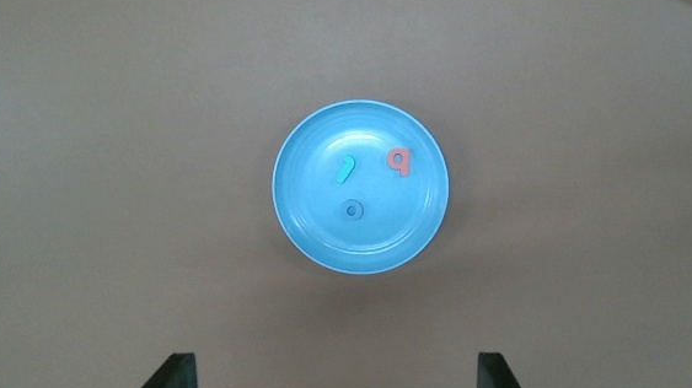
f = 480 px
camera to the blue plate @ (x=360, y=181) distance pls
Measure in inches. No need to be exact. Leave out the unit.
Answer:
22
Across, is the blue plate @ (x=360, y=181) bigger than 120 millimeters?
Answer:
Yes
